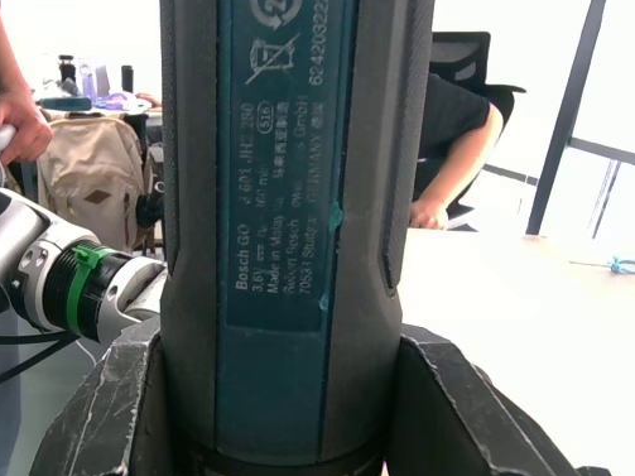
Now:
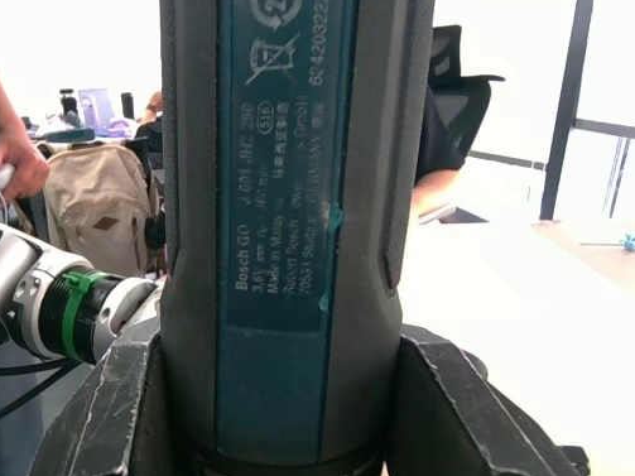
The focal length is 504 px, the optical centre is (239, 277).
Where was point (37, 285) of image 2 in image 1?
[44, 257]
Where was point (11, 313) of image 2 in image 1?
[16, 283]
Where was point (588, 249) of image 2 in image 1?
[577, 267]
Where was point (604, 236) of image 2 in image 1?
[591, 257]
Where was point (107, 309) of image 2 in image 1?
[115, 287]
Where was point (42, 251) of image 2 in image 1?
[50, 223]
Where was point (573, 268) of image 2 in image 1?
[562, 285]
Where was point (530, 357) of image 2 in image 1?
[518, 369]
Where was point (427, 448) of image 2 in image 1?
on the gripper
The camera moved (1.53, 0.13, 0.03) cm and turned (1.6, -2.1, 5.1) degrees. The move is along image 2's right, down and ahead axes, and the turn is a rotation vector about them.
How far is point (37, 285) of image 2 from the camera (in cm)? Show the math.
Match in image 1: (44, 257)
Lens distortion: small
Corrected for the turn = (44, 257) rotated by (-1.6, 2.1, -5.1) degrees = (65, 288)
Shift in x = 65 - 37 = 28 px
Pixels from centre = 65 - 239 = -174 px
Depth = (focal length · move right - pixels from centre · move ahead) / shift = (504 · 1.53 - (-174) · 0.03) / 28 = (771.12 - (-5.22)) / 28 = 776.34 / 28 = 27.7 cm
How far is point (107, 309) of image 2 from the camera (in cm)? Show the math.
Match in image 1: (115, 287)
Lens distortion: small
Corrected for the turn = (115, 287) rotated by (-1.6, 2.1, -5.1) degrees = (136, 311)
Shift in x = 136 - 107 = 29 px
Pixels from centre = 136 - 239 = -103 px
Depth = (focal length · move right - pixels from centre · move ahead) / shift = (504 · 1.53 - (-103) · 0.03) / 29 = (771.12 - (-3.09)) / 29 = 774.21 / 29 = 26.7 cm
